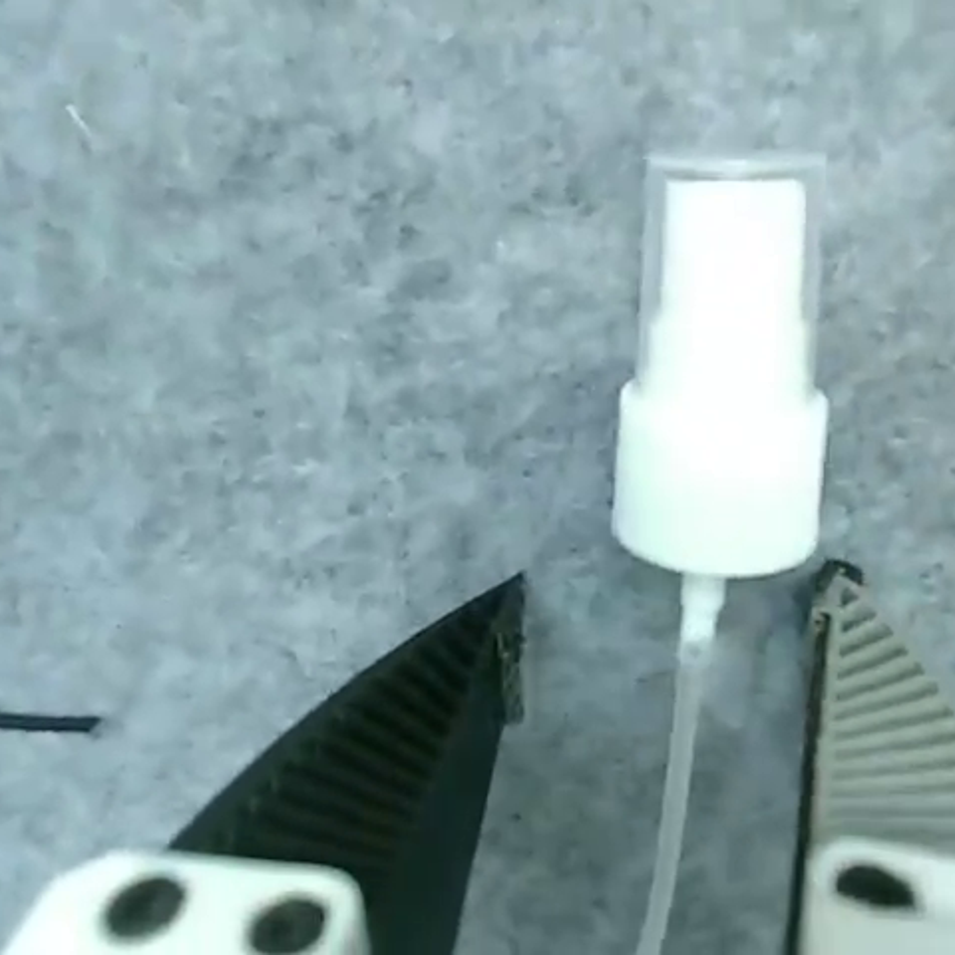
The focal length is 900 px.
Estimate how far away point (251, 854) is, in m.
0.08
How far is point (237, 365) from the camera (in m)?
0.11
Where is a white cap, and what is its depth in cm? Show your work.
Pixel: (721, 436)
Edges: (713, 573), (740, 160)
Size in pixels = √((740 - 713)² + (573 - 160)²) = 414 px
Actual size ≈ 4.4 cm
Depth = focal length × actual size / size in pixels = 900 × 4.4 / 414 = 9.6 cm
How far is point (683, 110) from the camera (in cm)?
9.4
